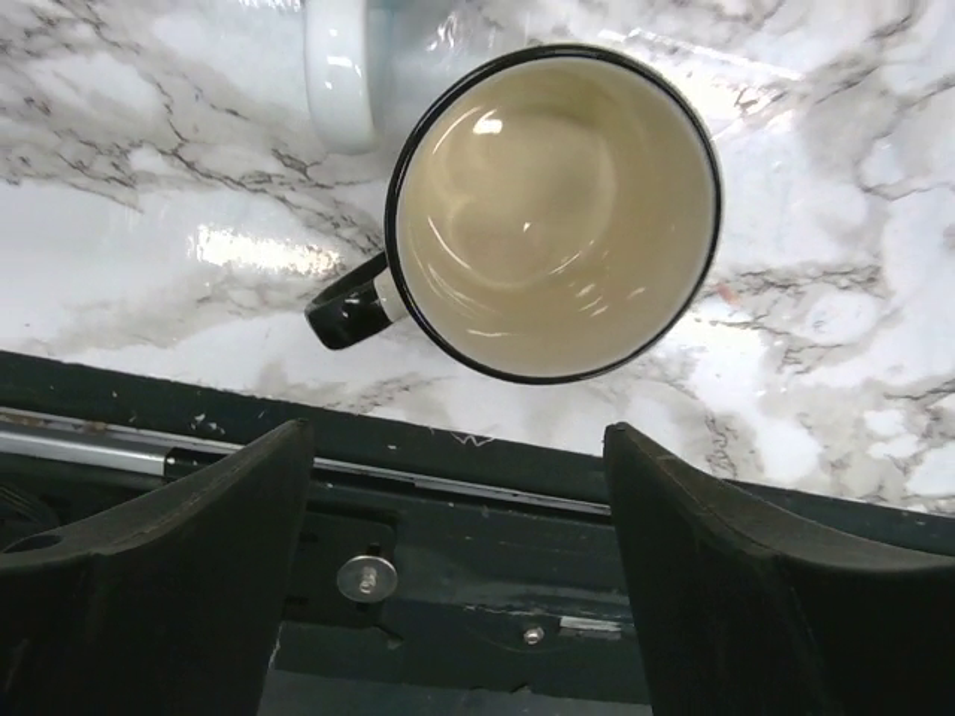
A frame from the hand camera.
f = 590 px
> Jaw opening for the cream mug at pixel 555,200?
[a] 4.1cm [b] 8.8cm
b
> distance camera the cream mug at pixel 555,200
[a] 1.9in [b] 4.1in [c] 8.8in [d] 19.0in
c
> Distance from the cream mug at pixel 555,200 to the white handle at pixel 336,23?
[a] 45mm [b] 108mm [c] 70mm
b
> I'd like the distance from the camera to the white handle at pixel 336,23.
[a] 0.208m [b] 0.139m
b
